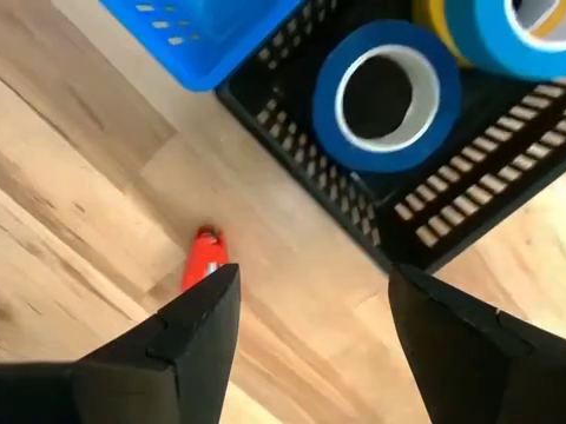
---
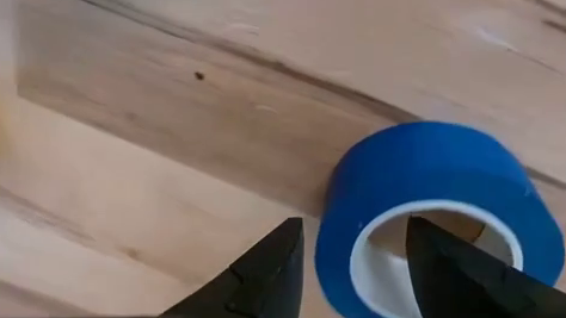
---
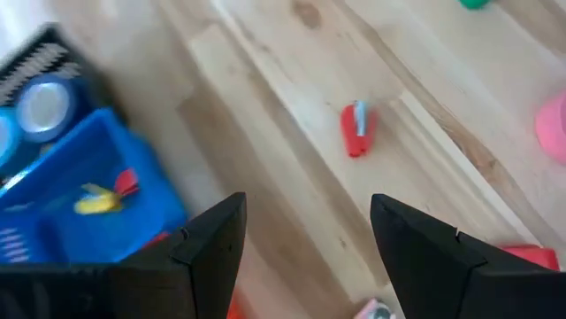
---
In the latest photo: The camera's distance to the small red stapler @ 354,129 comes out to 23.0 cm.
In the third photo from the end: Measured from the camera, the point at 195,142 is 18.5 cm away.
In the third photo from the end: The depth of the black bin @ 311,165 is 14.9 cm.
